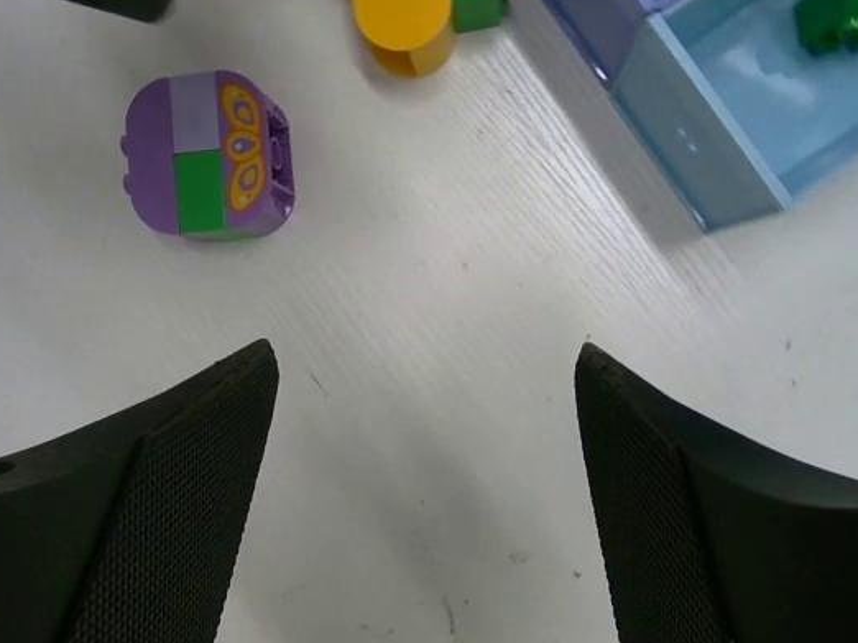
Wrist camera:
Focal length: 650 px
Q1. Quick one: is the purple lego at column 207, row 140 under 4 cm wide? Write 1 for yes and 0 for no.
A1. 0

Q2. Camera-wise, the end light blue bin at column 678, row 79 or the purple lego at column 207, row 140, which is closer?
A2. The end light blue bin

